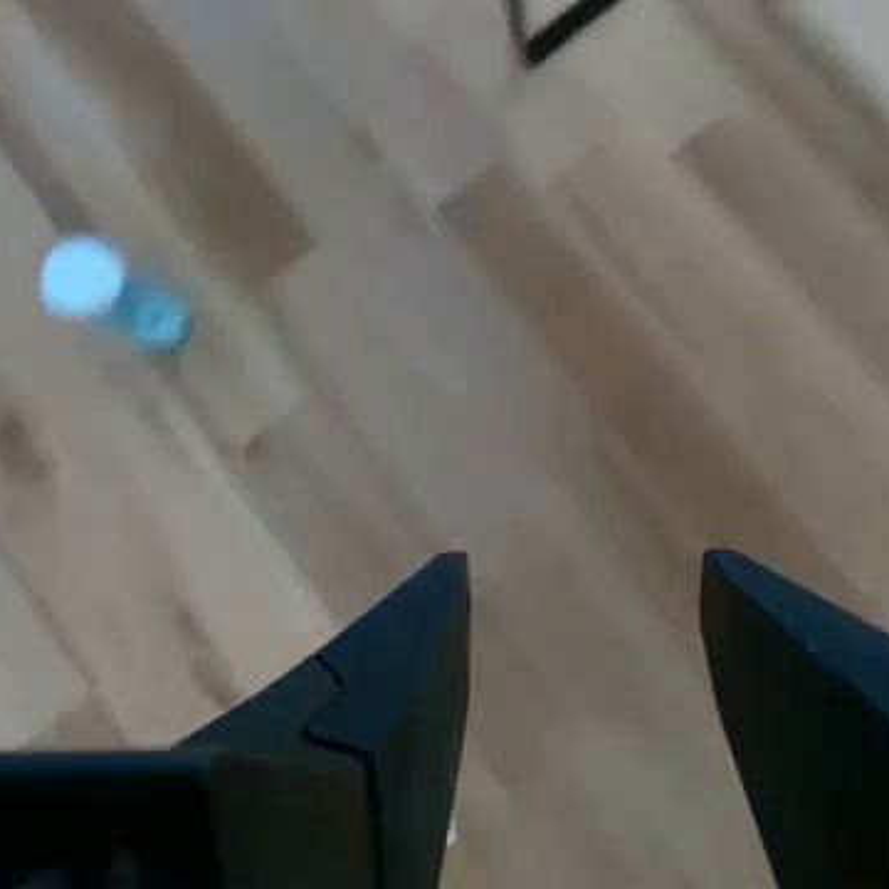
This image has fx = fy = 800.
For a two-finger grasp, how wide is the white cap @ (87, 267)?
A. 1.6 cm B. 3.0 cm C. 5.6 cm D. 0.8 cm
B
